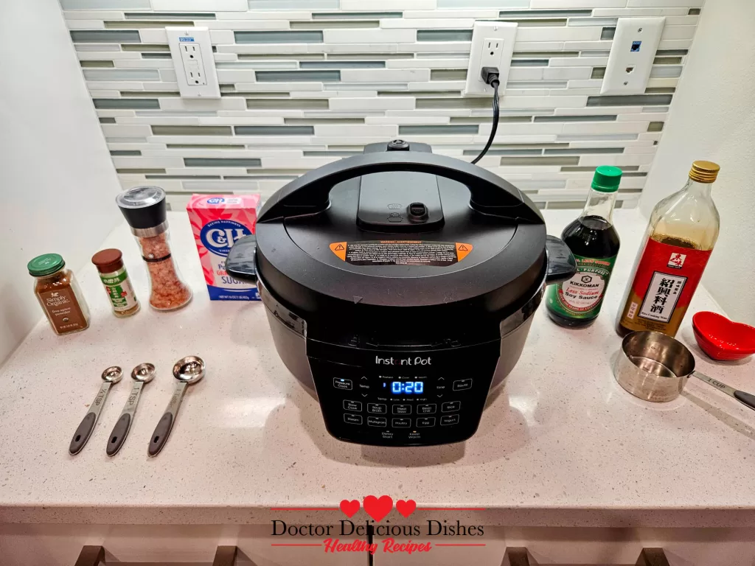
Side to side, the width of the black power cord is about 0.7 cm.
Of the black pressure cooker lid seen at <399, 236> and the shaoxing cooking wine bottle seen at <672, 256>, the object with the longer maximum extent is the black pressure cooker lid.
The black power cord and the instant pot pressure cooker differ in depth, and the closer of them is the instant pot pressure cooker.
